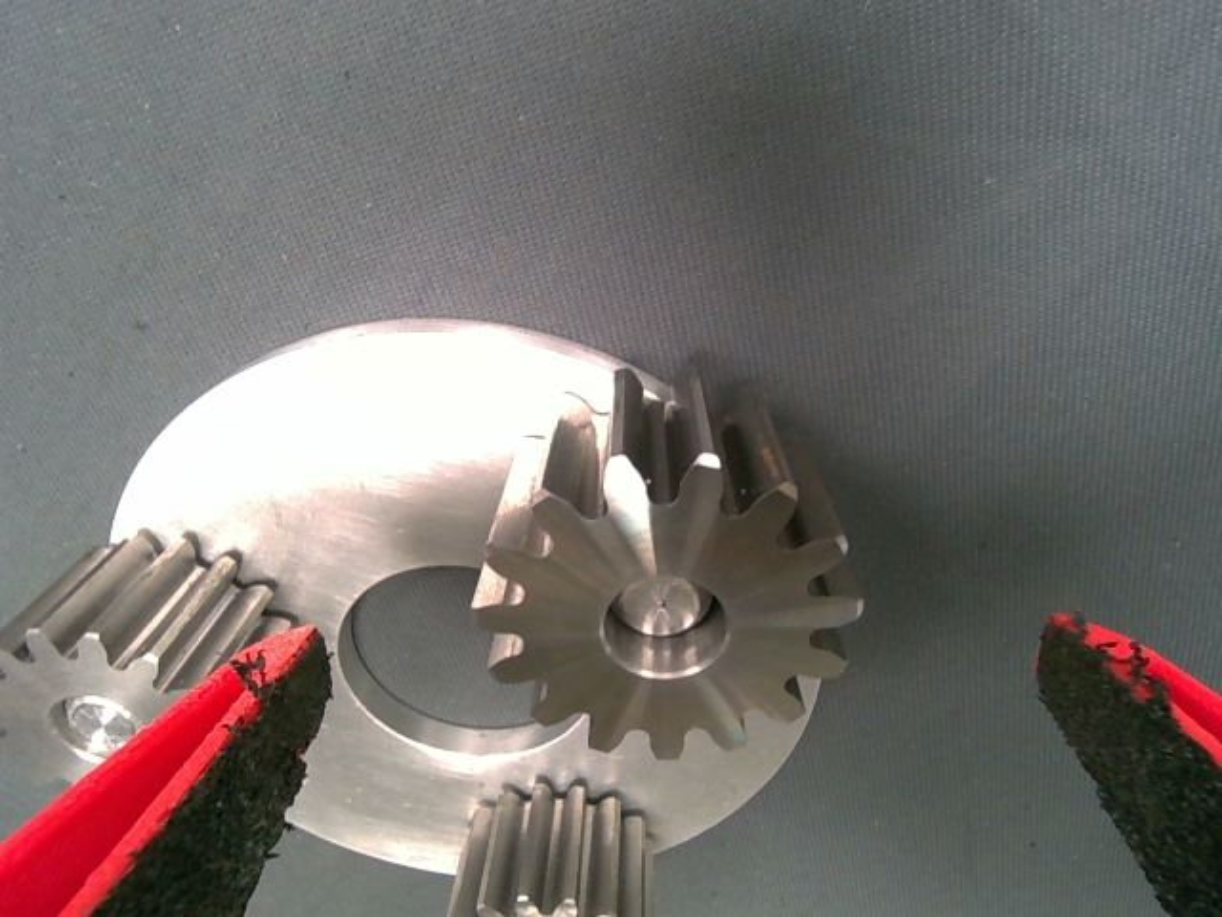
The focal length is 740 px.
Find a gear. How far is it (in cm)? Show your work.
Pixel: (697, 612)
Edges: (498, 518), (847, 622)
Span in the image = √((847 − 498)² + (622 − 518)²) = 364 px
True span ≈ 4.7 cm
Distance = focal length × true span ÷ span in the image = 740 × 4.7 ÷ 364 = 9.6 cm
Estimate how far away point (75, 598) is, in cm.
11.3
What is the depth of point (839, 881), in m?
0.186
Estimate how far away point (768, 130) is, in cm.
10.2
